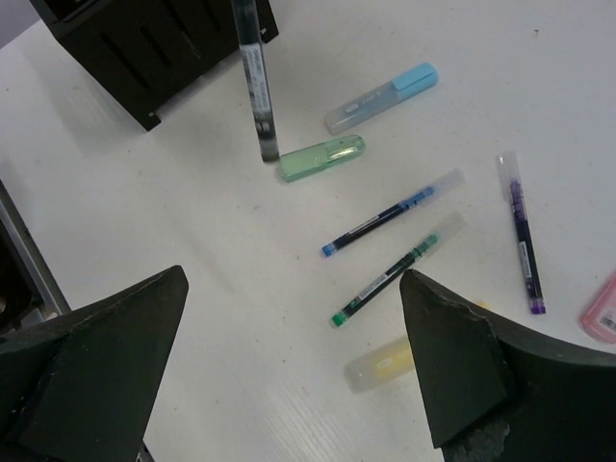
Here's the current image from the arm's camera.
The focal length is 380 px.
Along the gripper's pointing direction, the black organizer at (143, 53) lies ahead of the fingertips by 27.4 cm.
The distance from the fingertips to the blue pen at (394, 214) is 20.5 cm.
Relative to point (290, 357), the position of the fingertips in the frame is higher.
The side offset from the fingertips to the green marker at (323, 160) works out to 2.0 cm right.
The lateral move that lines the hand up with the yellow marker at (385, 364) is 6.7 cm right.
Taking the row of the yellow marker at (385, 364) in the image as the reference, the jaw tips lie above it.
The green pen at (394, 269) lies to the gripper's right.
